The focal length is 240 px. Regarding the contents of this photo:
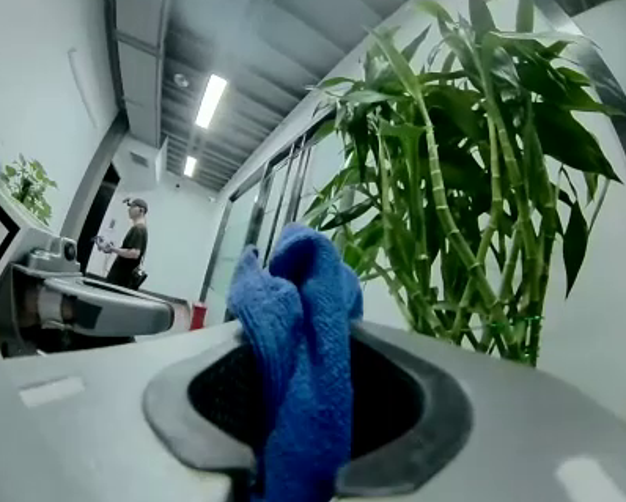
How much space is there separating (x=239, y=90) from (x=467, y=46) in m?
3.159

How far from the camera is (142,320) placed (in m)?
0.161

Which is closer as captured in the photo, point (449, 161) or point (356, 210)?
point (449, 161)

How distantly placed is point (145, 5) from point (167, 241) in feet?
14.488

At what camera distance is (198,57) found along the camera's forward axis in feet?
6.770

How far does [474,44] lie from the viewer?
0.830ft

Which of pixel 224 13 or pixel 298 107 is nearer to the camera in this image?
pixel 224 13

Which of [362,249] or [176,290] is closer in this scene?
[362,249]

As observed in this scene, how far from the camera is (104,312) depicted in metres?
0.140

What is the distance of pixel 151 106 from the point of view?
8.523 ft

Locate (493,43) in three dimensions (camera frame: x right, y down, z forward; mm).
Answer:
(275, -293, 215)

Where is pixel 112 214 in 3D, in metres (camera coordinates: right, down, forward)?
(-4.583, -0.624, 4.464)

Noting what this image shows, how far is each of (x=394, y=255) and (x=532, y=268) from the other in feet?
0.626

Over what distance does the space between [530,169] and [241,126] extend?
12.847 feet

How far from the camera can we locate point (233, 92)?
260.4 cm

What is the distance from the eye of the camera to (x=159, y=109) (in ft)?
8.761

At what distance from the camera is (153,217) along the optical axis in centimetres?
461.5

